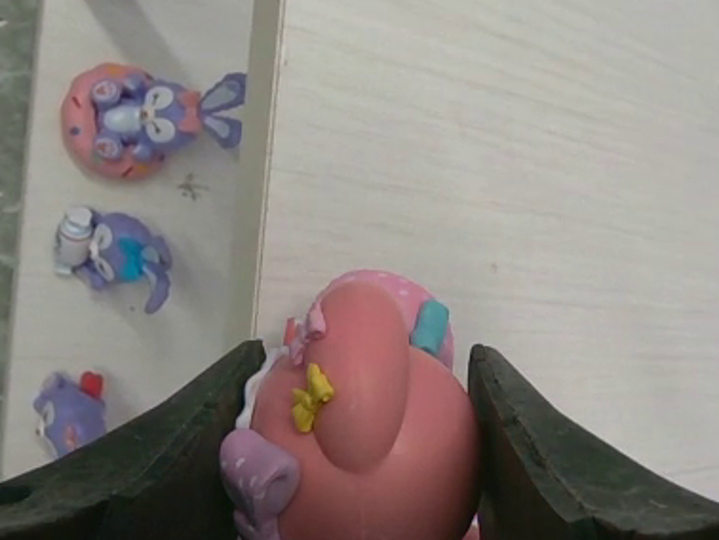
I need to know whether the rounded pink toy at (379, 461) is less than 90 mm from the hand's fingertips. Yes
